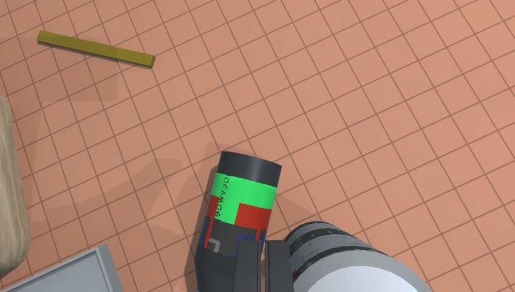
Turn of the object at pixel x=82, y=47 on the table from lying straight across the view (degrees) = 15
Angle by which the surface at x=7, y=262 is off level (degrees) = 89
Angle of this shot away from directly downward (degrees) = 10
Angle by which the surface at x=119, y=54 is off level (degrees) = 0
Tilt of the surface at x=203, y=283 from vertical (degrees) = 52
